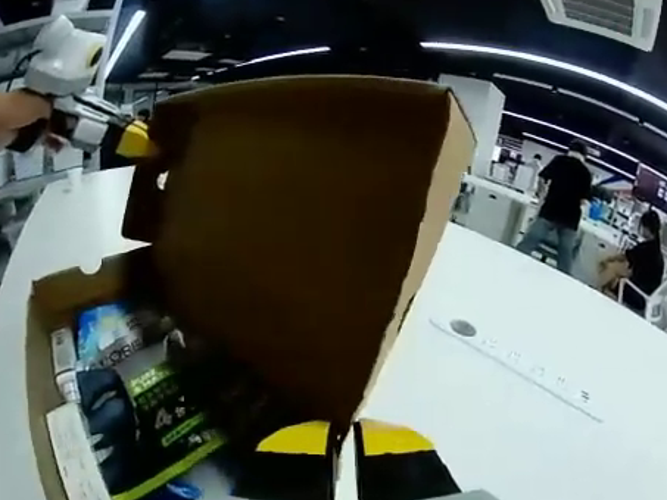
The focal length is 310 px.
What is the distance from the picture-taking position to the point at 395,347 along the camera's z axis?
350 mm

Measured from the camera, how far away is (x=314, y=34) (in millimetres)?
4225

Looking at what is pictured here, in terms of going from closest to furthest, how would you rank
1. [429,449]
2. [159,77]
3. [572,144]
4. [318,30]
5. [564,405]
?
1. [429,449]
2. [564,405]
3. [572,144]
4. [318,30]
5. [159,77]

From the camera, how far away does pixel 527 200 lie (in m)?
2.671

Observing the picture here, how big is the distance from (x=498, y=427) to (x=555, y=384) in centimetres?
14.1

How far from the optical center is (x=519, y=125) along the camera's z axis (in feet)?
17.471

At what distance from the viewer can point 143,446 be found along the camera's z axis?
0.131 metres

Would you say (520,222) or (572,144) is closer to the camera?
(572,144)

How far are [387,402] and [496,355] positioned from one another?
187mm

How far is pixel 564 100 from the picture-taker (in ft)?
12.563

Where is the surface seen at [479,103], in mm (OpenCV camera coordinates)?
(2512, -2663, 4623)

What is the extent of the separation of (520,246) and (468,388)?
8.592 feet

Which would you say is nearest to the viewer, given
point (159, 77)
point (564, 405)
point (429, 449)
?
point (429, 449)

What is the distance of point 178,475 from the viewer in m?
0.119

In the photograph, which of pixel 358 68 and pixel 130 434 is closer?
pixel 130 434

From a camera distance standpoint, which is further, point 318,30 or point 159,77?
point 159,77

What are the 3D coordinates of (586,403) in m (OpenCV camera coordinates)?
(0.331, 0.189, 0.265)

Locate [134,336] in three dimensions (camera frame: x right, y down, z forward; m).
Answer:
(-0.183, 0.073, 0.234)

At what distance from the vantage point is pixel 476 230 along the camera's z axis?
291.6cm

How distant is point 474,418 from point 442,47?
478.5 centimetres

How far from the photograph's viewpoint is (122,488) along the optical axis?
0.099 meters

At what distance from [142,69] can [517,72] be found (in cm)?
705.1

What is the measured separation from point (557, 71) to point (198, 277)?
5.088 m
